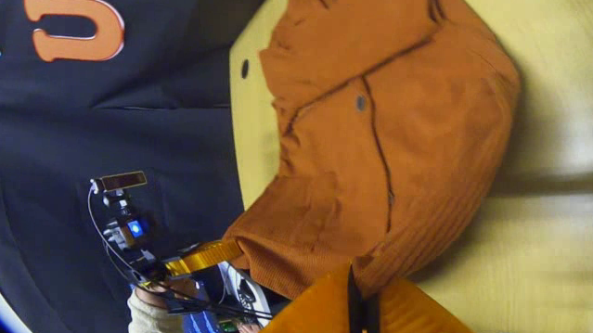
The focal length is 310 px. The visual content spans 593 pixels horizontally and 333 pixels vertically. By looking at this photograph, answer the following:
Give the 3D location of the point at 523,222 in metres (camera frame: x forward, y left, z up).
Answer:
(0.199, -0.190, -0.062)

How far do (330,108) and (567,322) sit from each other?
420 millimetres

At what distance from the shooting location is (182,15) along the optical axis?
0.577m

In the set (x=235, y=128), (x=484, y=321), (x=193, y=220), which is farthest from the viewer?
(x=193, y=220)

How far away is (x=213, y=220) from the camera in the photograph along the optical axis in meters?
1.443

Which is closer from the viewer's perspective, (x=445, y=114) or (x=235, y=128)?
(x=445, y=114)

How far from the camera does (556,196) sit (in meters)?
0.171

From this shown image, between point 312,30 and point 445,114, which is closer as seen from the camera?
point 445,114

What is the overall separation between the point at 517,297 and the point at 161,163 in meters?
1.208

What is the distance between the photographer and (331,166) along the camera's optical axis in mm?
437

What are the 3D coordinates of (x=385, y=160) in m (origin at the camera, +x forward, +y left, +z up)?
(0.328, -0.101, 0.006)

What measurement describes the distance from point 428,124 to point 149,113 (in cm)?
101.1

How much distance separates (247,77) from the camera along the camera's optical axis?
0.761 m

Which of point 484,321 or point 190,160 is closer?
point 484,321

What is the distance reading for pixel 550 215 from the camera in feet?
0.577

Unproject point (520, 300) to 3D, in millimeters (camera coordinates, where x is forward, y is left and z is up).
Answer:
(199, -199, -156)

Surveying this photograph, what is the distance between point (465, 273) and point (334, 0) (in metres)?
0.458

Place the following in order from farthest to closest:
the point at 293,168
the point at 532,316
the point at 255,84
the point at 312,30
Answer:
1. the point at 255,84
2. the point at 293,168
3. the point at 312,30
4. the point at 532,316

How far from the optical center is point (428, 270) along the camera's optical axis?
30.2 centimetres

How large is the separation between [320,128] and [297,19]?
9.44 inches

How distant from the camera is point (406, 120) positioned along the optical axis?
29.8cm

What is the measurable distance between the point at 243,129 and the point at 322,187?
1.388ft

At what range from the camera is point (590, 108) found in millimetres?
136
